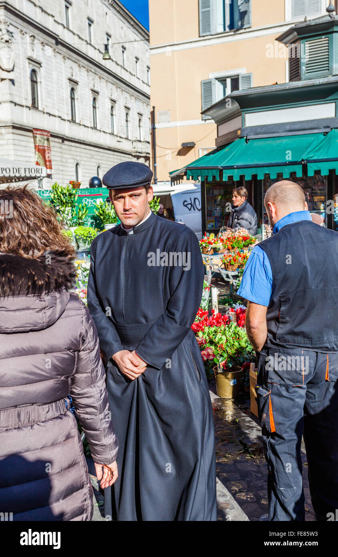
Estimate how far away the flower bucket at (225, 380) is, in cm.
491.4
